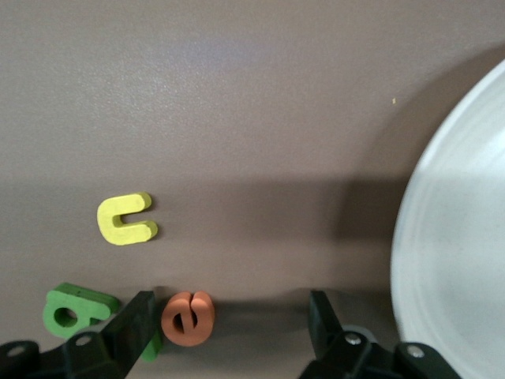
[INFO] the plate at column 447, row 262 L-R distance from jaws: right 10 cm
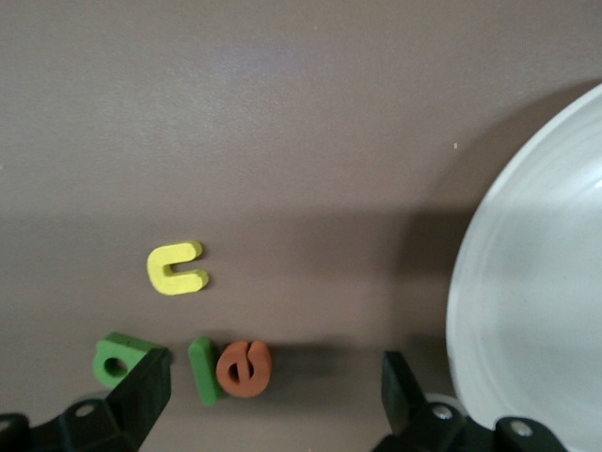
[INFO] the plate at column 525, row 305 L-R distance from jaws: right 11 cm
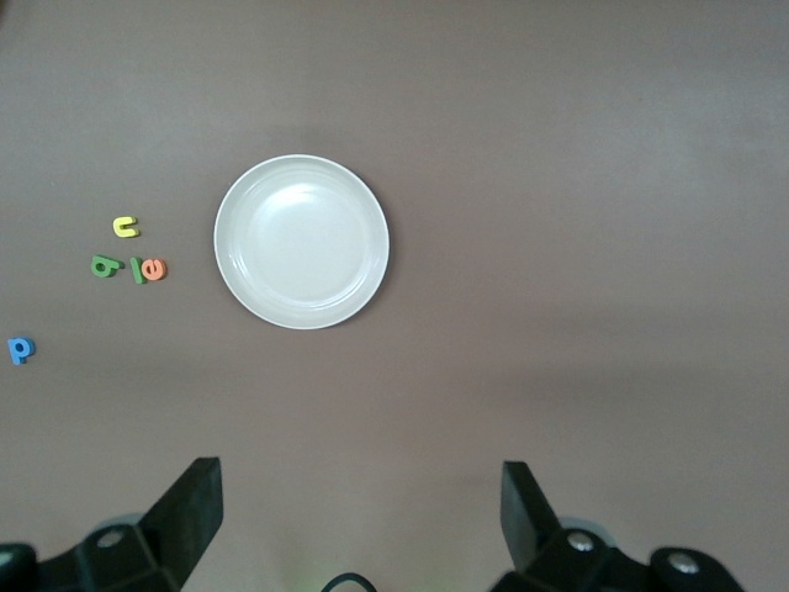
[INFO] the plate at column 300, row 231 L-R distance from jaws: left 10 cm
